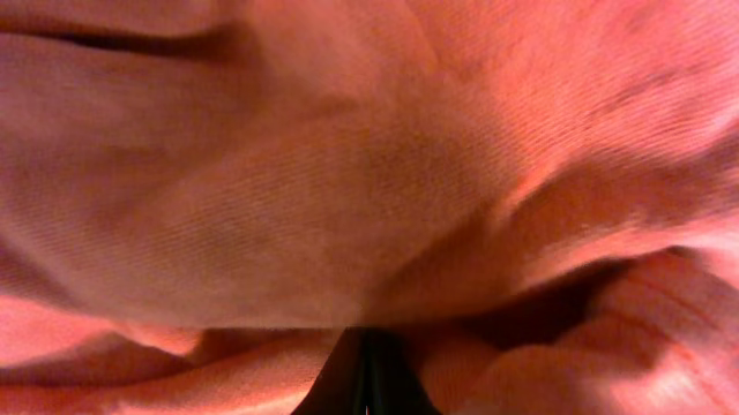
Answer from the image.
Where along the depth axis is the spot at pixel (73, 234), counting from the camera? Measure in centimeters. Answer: 8.2cm.
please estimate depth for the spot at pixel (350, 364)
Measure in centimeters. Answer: 7.0cm.
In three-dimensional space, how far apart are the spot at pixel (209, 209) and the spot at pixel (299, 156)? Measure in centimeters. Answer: 2.2cm.
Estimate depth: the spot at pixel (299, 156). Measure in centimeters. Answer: 7.8cm.
